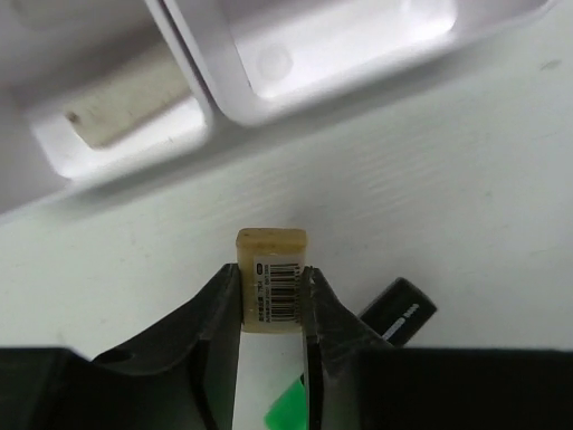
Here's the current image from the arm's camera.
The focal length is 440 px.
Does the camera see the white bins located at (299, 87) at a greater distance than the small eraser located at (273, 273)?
Yes
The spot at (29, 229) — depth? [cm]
The spot at (29, 229) sits about 20.8 centimetres away.
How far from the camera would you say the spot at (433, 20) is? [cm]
Its depth is about 17.5 centimetres.
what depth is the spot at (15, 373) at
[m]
Estimated at 0.033 metres.
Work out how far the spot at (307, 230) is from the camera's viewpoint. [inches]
Somewhere near 8.1 inches.
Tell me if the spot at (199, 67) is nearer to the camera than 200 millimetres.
Yes
